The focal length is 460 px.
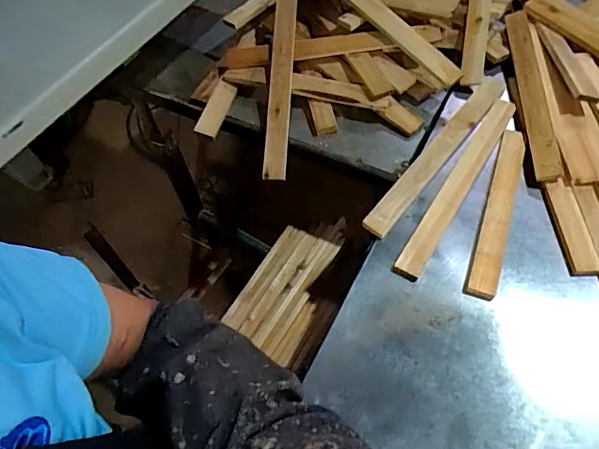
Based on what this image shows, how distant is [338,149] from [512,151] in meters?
0.358

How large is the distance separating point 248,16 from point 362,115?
1.330 ft

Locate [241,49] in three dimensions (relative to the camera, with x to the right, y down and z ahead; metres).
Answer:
(-0.143, -0.433, 1.135)

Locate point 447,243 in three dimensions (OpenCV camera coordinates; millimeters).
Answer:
(275, 35, 856)

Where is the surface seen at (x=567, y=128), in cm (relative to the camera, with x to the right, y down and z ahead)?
(55.1, -19.8, 94.8)

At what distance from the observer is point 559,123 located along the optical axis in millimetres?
954

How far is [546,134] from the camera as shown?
0.937 meters

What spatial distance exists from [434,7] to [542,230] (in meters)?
0.539

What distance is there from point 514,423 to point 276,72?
0.853 meters

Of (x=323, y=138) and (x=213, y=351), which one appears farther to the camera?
(x=323, y=138)

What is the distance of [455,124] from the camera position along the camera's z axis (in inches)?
39.32

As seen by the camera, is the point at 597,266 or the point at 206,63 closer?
the point at 597,266

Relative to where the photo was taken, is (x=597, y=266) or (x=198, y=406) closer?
(x=198, y=406)

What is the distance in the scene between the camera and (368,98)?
1004mm

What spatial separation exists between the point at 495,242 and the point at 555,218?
13.3cm

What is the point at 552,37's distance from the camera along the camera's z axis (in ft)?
3.551

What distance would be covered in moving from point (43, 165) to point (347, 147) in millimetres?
1378

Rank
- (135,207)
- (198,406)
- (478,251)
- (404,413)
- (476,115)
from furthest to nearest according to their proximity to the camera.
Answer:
1. (135,207)
2. (476,115)
3. (478,251)
4. (404,413)
5. (198,406)

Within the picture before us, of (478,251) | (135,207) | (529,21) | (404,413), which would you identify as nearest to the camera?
(404,413)

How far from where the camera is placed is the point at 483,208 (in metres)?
0.891

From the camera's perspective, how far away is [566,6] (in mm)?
1164

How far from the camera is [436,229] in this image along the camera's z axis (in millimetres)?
874

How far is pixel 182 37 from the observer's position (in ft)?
4.075
